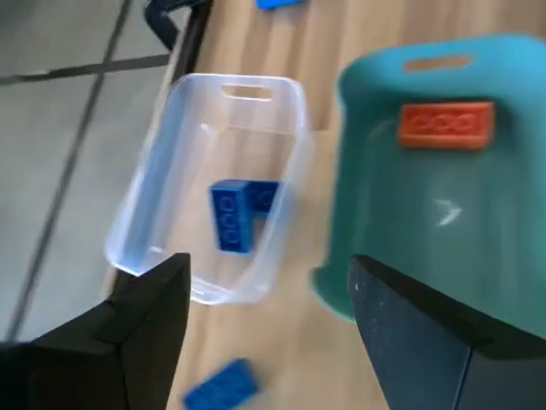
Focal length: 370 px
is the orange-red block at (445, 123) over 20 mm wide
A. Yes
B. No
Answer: A. Yes
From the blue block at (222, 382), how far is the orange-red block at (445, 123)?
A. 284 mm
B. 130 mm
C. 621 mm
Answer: A. 284 mm
